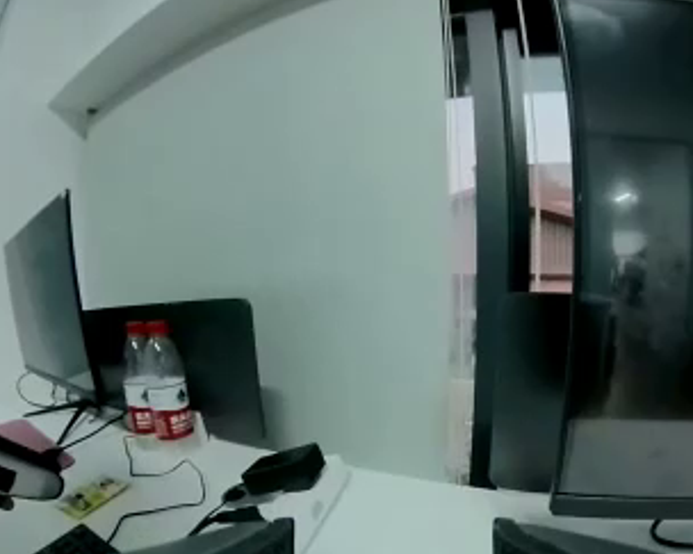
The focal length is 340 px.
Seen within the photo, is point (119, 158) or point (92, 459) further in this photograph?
point (119, 158)

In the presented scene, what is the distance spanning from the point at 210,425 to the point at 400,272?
1.420 ft

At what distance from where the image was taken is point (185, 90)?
0.89 meters

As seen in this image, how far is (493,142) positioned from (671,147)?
514mm

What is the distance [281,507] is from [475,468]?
1.547ft

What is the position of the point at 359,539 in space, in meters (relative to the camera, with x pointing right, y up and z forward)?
(0.007, -0.266, 0.289)

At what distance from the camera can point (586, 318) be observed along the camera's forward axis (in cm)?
17.7

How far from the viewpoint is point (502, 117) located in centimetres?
62.1

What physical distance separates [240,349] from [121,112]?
1.02 m

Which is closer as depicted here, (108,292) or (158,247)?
(158,247)

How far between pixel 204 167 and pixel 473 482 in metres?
0.96

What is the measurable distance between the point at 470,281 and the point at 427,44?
465 millimetres

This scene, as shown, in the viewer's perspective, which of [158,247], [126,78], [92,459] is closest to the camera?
[92,459]

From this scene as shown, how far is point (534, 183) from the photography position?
0.65 meters

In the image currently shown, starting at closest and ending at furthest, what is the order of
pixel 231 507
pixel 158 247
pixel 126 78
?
1. pixel 231 507
2. pixel 158 247
3. pixel 126 78

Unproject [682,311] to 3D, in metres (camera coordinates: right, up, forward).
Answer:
(0.198, -0.010, 0.149)

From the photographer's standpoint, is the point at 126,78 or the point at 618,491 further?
the point at 126,78

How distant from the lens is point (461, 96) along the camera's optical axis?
0.64m

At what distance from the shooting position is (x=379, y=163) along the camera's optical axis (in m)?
0.65

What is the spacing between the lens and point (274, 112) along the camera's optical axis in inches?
29.68

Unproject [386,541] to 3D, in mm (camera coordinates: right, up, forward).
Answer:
(35, -265, 281)

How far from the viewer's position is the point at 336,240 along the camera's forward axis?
682 millimetres

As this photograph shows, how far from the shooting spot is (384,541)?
0.922 ft
